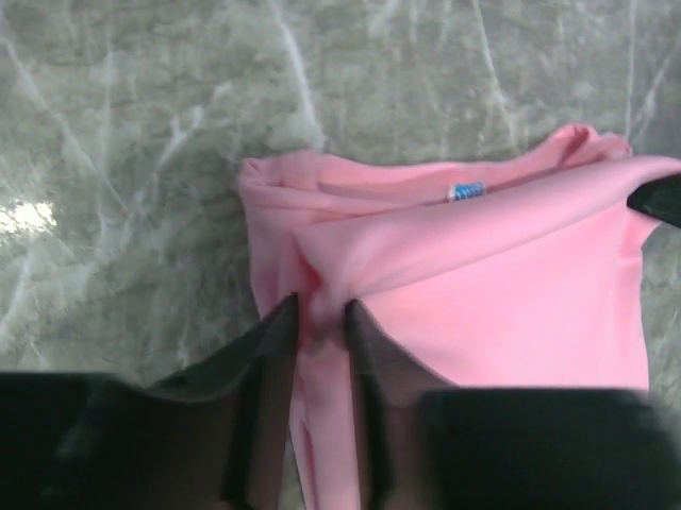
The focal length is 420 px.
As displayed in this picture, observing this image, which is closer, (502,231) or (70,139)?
(70,139)

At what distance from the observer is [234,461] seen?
0.084m

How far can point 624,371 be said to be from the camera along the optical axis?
0.853ft

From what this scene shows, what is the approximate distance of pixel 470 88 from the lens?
21.2 centimetres

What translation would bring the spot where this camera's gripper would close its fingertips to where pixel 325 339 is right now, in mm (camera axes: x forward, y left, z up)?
(4, -1, -12)

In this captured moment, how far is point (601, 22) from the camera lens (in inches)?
10.16

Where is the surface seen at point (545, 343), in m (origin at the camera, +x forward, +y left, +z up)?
(0.221, -0.110, -0.046)

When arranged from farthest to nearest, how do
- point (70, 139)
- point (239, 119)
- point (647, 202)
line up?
point (647, 202), point (239, 119), point (70, 139)

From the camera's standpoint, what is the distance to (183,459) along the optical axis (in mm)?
58

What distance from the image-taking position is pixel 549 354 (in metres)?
0.224

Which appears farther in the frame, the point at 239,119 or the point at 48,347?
the point at 239,119

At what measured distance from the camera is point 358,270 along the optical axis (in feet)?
0.488

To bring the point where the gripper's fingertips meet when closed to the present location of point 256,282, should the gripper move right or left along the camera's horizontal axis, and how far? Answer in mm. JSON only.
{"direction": "left", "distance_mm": 27}

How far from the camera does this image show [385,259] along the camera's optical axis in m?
0.154

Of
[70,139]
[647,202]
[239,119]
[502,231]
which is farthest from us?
[647,202]

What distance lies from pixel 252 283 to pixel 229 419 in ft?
0.296

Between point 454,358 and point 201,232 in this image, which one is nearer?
point 201,232

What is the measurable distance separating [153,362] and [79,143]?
0.080m

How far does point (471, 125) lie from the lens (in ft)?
0.705

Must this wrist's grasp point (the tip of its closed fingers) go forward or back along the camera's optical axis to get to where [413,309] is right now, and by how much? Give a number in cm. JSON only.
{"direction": "forward", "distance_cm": 3.0}

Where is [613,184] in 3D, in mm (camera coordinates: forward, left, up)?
(210, -140, 37)

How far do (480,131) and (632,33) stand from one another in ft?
0.516

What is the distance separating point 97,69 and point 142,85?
0.014 metres

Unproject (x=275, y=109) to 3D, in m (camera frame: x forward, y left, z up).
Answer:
(0.165, 0.025, 0.059)

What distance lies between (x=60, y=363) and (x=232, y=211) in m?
0.078

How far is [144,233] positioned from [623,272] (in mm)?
258

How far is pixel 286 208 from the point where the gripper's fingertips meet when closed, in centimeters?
3.9
